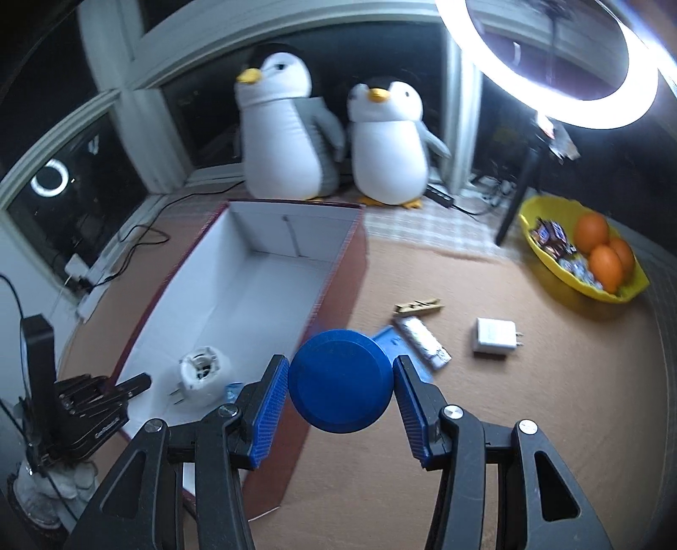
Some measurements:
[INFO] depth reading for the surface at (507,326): 0.248 m
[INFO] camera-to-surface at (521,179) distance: 0.281 m
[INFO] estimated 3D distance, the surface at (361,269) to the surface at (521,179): 0.271 m
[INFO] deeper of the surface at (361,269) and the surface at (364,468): the surface at (361,269)
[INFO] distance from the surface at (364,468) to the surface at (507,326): 0.213 m
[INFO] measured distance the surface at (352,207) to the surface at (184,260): 0.202 m
